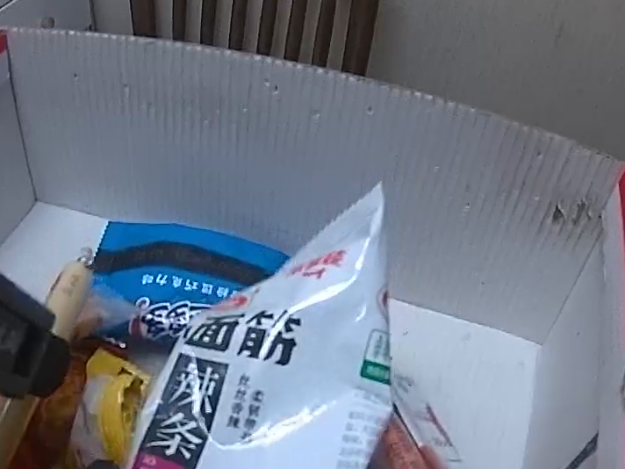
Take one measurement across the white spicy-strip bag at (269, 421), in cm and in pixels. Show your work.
Actual size ≈ 5.0 cm
Edges: (147, 398), (376, 441)
Apparent size = sqrt((376 - 147)^2 + (441 - 398)^2) = 233 px
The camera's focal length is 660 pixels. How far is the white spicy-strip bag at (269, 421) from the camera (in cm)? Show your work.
Depth = focal length * actual size / apparent size = 660 * 5.0 / 233 = 14.2 cm
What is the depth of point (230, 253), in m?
0.283
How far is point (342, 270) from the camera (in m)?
0.144
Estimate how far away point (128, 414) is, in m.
0.212
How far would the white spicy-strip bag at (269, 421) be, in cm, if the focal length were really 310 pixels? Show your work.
Depth = focal length * actual size / apparent size = 310 * 5.0 / 233 = 6.7 cm
